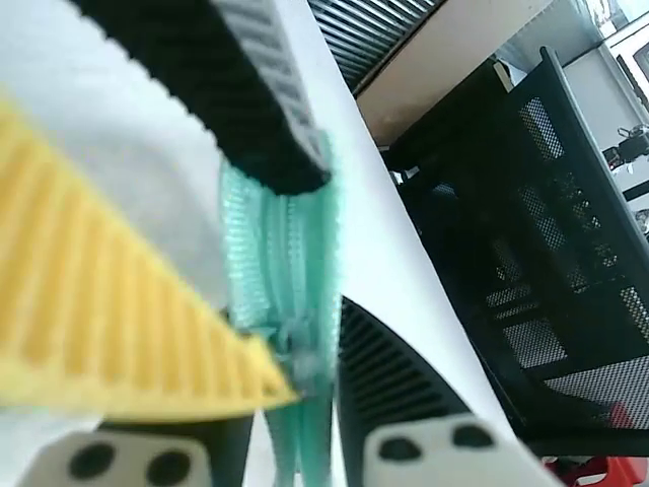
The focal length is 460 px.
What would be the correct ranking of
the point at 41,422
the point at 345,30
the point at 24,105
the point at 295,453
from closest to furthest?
the point at 295,453
the point at 41,422
the point at 24,105
the point at 345,30

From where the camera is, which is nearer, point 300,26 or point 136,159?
point 136,159

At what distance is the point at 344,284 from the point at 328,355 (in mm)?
303

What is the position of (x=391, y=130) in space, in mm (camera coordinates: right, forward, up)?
(139, 1099, 272)

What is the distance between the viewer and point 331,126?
0.544 metres

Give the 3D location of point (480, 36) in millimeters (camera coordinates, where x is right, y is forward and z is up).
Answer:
(303, 952, 431)

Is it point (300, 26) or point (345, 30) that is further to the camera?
point (345, 30)

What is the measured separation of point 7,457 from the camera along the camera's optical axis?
0.622 feet

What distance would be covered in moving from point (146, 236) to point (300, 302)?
0.210 m

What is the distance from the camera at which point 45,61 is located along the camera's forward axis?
29.6 centimetres

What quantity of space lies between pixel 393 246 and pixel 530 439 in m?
0.296

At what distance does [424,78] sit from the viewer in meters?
1.012

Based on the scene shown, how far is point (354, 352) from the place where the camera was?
0.350 feet

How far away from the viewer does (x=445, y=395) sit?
0.093 meters

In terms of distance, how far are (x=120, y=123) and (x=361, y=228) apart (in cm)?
25.1

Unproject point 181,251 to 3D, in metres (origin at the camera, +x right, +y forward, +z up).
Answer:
(-0.101, 0.302, -0.005)

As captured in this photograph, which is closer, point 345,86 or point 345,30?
point 345,86

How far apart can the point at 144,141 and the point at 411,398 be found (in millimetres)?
296

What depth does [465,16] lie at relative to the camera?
3.011ft

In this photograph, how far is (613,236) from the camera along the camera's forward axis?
51.5 centimetres

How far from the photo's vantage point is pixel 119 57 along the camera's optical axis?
346mm

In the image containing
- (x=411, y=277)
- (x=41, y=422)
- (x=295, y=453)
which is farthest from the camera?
(x=411, y=277)

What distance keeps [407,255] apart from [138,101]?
1.046 feet
